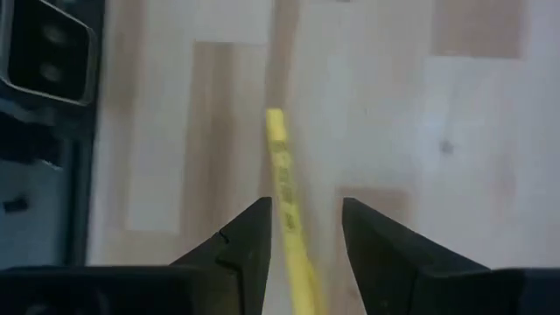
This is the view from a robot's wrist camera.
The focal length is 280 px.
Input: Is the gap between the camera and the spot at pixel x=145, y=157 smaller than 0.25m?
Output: yes
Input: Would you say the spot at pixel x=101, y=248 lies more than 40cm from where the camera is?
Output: no
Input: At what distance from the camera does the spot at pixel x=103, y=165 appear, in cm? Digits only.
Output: 16.9
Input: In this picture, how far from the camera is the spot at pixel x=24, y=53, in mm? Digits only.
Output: 125
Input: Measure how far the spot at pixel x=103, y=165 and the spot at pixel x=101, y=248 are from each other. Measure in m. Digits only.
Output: 0.050
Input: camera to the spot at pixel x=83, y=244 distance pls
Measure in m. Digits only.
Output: 0.170
